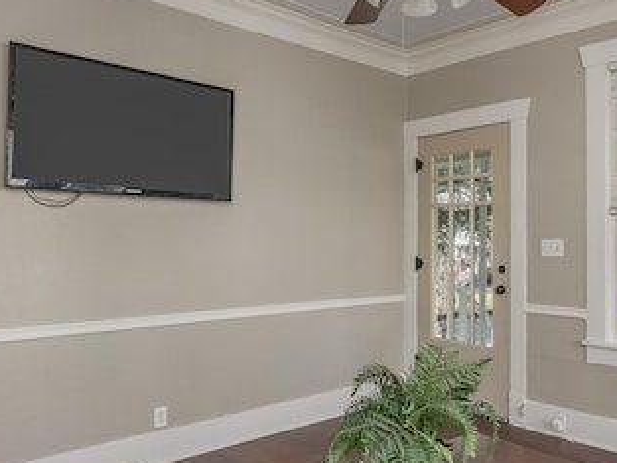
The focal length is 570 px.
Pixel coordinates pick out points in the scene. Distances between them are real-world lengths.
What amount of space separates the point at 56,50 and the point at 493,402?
3400 mm

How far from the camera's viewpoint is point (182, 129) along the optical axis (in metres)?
3.54

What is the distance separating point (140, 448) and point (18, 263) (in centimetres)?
119

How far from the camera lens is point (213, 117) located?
366 cm

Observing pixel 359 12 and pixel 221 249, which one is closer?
pixel 359 12

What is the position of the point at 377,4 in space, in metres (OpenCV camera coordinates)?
(0.28, -0.87, 2.23)

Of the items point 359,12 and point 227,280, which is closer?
point 359,12

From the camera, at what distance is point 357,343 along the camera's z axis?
4331 mm

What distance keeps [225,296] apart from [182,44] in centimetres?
154

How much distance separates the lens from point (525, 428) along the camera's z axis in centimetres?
360

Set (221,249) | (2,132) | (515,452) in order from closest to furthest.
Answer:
(515,452) < (2,132) < (221,249)

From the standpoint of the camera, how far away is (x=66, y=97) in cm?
318

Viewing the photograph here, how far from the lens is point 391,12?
3871 millimetres

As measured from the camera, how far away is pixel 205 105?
3636 mm

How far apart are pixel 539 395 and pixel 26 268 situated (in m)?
3.05

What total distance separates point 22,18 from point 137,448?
2.30 m

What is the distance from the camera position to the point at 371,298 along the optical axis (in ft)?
14.5

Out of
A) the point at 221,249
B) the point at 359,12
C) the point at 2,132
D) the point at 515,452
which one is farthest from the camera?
the point at 221,249

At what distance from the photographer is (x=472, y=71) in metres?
4.11

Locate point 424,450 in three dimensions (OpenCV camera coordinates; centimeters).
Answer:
(31, 58, 146)

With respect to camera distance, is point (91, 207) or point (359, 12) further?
point (91, 207)

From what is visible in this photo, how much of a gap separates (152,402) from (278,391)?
0.82 m

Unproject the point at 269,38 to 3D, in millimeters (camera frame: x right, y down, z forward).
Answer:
(-228, -1281, 3974)
